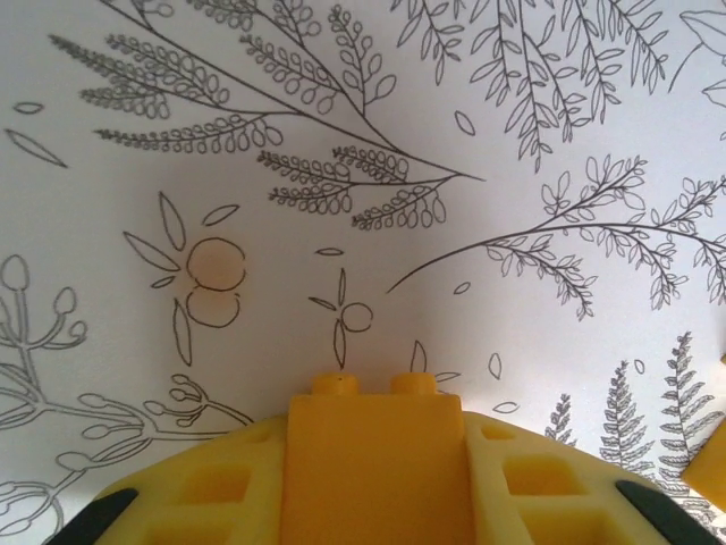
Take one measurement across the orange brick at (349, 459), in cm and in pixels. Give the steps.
Real span ≈ 3.0 cm
Edge pixels: (285, 459), (467, 459)
Span in pixels = 467 − 285 = 182 px
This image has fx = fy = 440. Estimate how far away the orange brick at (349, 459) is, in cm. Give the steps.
Depth = focal length × real span / span in pixels = 440 × 3.0 / 182 = 7.3 cm
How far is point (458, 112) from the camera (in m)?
0.085
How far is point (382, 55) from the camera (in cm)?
7.9
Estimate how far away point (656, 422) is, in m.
0.122
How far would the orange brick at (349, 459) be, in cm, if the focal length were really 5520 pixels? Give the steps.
Depth = focal length × real span / span in pixels = 5520 × 3.0 / 182 = 91.0 cm
